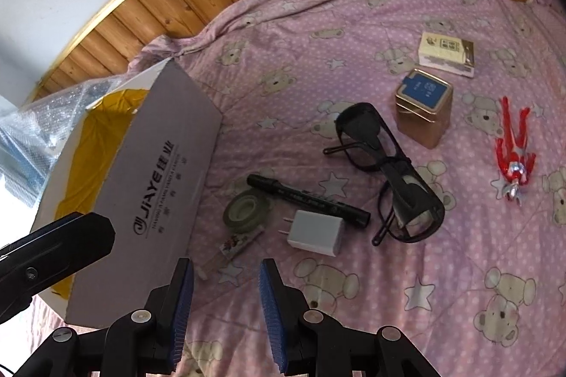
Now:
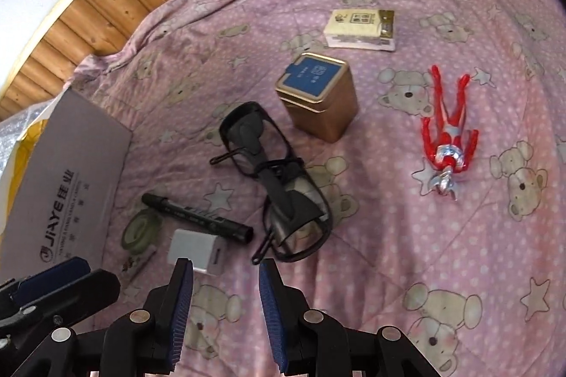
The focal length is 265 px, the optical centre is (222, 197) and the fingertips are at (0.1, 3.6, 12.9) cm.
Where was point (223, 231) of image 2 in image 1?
[345, 215]
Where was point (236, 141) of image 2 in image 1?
[354, 136]
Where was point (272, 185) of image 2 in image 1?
[395, 178]
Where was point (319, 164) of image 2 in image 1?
[422, 165]
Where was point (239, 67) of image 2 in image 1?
[338, 69]
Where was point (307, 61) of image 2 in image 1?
[418, 77]
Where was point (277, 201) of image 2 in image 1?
[401, 191]
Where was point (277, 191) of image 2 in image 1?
[400, 183]
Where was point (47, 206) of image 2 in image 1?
[146, 175]
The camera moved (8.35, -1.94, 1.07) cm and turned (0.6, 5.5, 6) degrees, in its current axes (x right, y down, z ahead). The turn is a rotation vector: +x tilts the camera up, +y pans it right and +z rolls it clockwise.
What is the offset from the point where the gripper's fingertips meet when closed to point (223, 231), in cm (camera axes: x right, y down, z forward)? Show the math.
Same point in image 1: (345, 215)
Lens distortion: too large to triangulate
Depth by eye ≈ 20.5 cm
Right of the camera = (x - centre x) × depth / focal length = (223 - 222) × 20.5 / 265 = 0.1 cm
Down from the camera = (y - centre y) × depth / focal length = (231 - 197) × 20.5 / 265 = 2.6 cm
From the fingertips = (right, down, depth) - fingertips = (0.1, 2.6, 20.5) - (0.1, 3.6, 12.9) = (0.0, -1.0, 7.6) cm
Is that point where the fingertips would close? no
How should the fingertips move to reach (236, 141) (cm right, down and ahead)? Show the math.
Same point in image 1: (354, 136)
Lens distortion: too large to triangulate
Depth by eye ≈ 22.0 cm
Right of the camera = (x - centre x) × depth / focal length = (236 - 222) × 22.0 / 265 = 1.2 cm
Down from the camera = (y - centre y) × depth / focal length = (141 - 197) × 22.0 / 265 = -4.6 cm
From the fingertips = (right, down, depth) - fingertips = (1.2, -4.6, 22.0) - (0.1, 3.6, 12.9) = (1.1, -8.2, 9.1) cm
Is that point where the fingertips would close? no
